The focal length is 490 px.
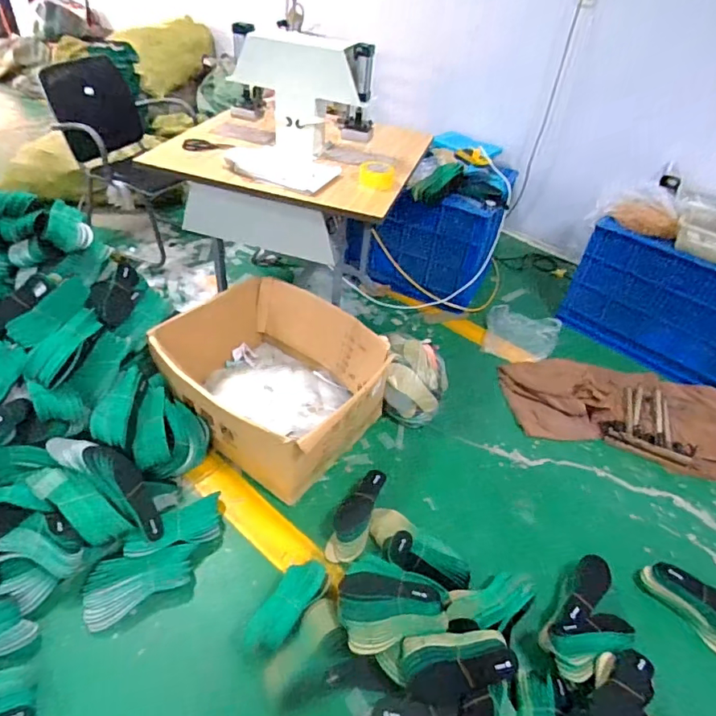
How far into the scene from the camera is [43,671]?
1240mm

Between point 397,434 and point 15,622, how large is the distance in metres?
1.36

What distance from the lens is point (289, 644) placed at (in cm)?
124.9

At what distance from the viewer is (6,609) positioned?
1.32 meters

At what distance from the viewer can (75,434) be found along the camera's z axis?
1.51 m

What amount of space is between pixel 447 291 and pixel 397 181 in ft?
2.93

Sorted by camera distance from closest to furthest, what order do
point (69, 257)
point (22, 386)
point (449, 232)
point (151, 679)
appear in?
point (151, 679), point (22, 386), point (69, 257), point (449, 232)

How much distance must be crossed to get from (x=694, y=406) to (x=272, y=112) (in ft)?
7.22

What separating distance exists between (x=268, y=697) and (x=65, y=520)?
0.75 meters

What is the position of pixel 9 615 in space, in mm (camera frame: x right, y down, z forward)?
(-924, 681, 1309)

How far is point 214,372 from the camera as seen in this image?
6.854ft

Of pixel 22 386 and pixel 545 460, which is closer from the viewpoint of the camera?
pixel 22 386

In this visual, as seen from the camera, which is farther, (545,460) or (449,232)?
(449,232)

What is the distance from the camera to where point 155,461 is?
5.271 feet

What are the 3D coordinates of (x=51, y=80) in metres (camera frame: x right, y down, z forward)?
(-1.428, -1.293, 2.299)

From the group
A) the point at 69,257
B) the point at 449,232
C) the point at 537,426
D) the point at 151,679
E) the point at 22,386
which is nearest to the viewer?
the point at 151,679

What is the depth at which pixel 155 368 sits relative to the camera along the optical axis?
172.6 centimetres

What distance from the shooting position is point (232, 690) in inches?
47.65

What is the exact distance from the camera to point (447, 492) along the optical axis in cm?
203.9

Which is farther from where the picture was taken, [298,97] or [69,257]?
[298,97]

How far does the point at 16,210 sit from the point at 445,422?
5.791ft

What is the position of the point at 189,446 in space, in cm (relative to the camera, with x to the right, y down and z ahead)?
(-58.2, 30.4, 170.5)

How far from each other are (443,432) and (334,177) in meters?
1.10
